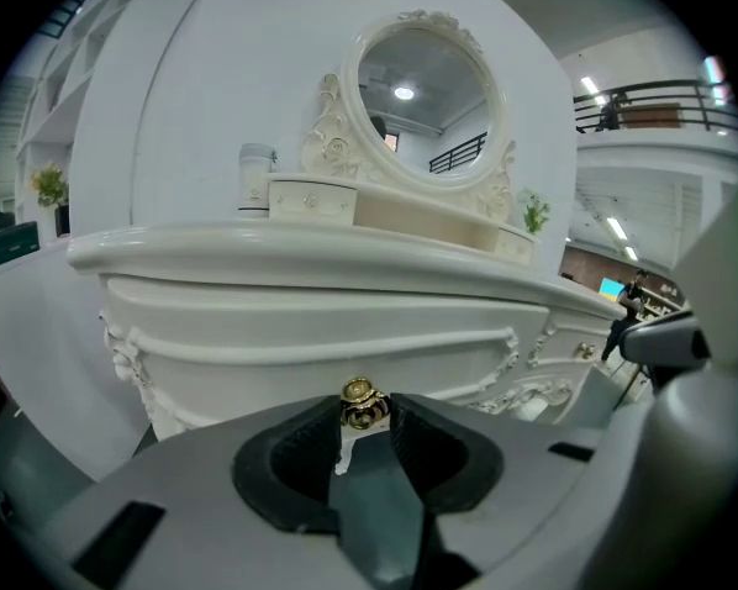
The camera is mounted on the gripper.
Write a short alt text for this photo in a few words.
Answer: Gripper at an ornate white vanity's drawer knob
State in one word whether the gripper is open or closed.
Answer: Open
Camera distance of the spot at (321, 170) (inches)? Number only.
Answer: 16.0
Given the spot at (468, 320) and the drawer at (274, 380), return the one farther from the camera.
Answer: spot at (468, 320)
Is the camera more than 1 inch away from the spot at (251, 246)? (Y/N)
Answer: Y
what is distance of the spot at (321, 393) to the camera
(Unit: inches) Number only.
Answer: 4.1
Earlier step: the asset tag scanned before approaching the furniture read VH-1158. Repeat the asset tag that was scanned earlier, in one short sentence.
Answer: The scanned asset tag was VH-1158.
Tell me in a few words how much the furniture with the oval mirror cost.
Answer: Can't tell from the photo
